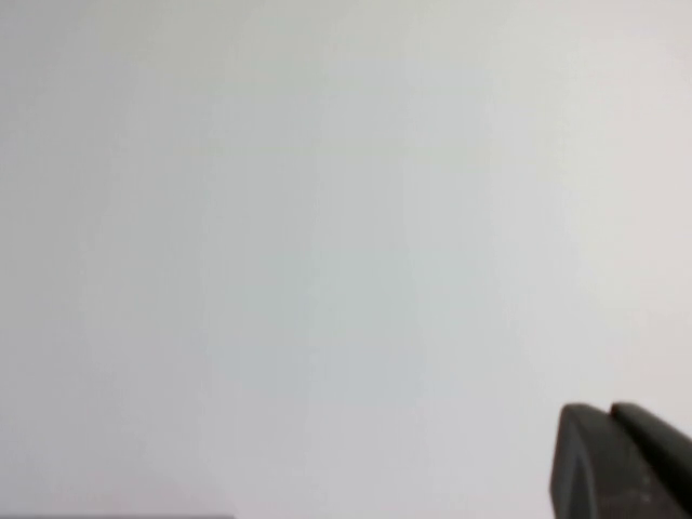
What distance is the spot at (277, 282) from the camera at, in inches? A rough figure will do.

approximately 24 in

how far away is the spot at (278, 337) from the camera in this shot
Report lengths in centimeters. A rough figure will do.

approximately 61 cm

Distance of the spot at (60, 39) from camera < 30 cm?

nope

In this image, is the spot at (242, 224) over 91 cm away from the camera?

nope

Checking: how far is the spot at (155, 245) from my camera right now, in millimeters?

approximately 611 mm

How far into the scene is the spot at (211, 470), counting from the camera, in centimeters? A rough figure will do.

approximately 61 cm

